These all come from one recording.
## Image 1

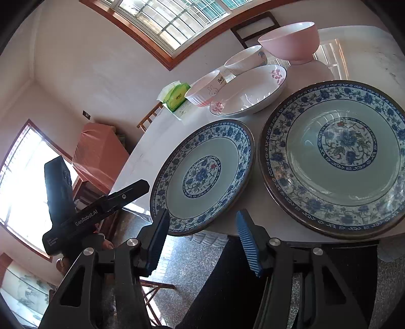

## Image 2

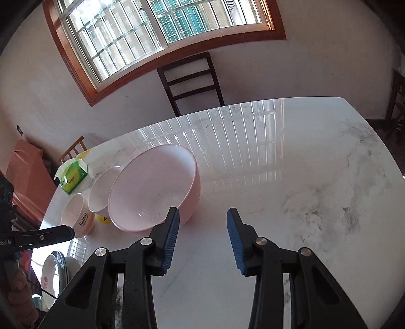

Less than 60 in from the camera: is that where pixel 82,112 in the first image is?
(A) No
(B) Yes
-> (A)
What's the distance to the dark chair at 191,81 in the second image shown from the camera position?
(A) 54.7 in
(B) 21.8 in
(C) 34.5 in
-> (C)
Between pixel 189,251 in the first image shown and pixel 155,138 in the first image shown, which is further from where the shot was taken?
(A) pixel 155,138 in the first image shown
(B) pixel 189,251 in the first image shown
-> (B)
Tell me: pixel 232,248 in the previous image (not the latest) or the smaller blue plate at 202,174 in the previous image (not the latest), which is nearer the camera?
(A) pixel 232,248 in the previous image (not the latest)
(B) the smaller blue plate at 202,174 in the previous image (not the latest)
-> (B)
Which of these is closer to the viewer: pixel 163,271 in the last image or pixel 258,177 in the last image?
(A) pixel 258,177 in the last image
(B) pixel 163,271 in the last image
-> (B)
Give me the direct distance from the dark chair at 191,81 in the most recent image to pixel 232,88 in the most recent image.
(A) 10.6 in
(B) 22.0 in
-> (A)
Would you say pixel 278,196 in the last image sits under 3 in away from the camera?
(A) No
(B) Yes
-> (A)
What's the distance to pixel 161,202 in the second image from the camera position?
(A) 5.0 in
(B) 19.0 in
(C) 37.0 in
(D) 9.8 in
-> (D)
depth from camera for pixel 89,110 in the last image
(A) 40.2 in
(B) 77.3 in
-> (A)
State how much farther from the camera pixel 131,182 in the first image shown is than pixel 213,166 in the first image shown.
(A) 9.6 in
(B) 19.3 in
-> (A)
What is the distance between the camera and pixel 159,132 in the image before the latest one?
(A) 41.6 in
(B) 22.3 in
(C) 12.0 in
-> (B)
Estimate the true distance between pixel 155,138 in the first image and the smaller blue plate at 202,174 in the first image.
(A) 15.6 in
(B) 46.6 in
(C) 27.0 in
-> (A)
